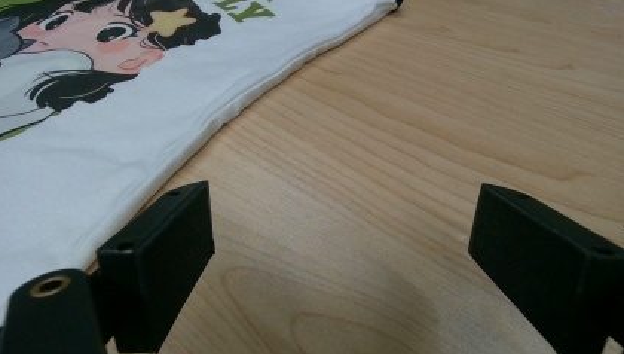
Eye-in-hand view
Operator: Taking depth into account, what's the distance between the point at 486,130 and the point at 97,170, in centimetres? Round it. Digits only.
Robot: 19
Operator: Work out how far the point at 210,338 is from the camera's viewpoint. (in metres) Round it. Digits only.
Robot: 0.10
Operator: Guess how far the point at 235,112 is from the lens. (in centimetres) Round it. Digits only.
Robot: 17
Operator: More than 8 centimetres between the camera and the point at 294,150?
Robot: yes
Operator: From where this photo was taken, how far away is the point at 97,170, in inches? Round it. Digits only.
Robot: 5
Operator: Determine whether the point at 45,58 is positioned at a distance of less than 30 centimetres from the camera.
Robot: yes
